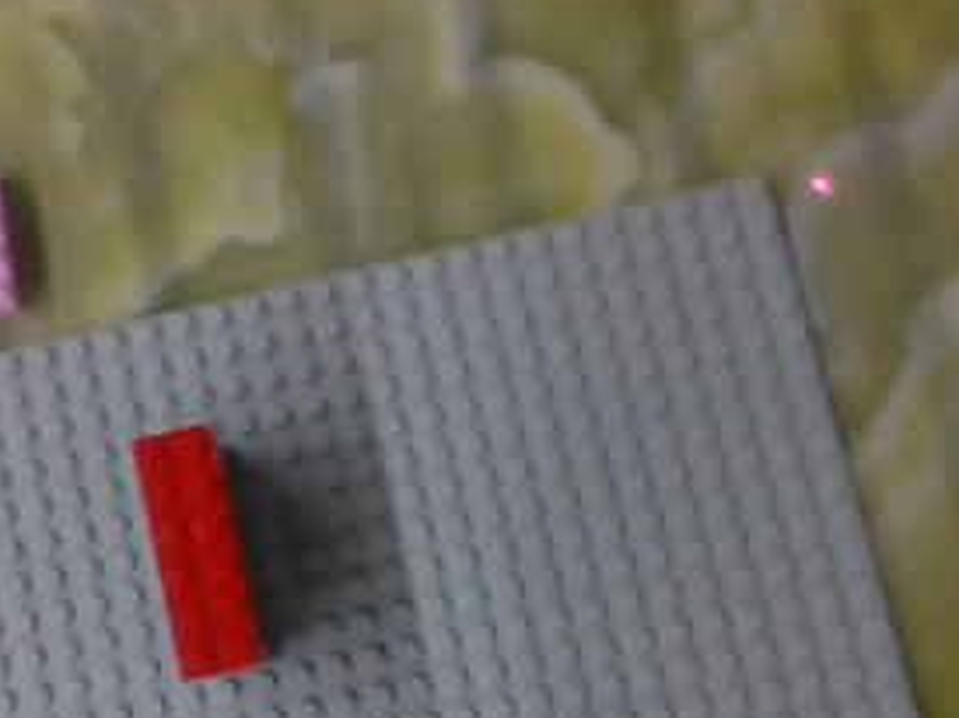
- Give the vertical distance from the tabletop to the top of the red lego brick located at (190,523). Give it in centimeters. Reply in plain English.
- The top of the red lego brick located at (190,523) is 4.2 cm above the tabletop.
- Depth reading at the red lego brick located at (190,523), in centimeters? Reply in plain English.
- The red lego brick located at (190,523) lies at roughly 29.9 cm from the camera.
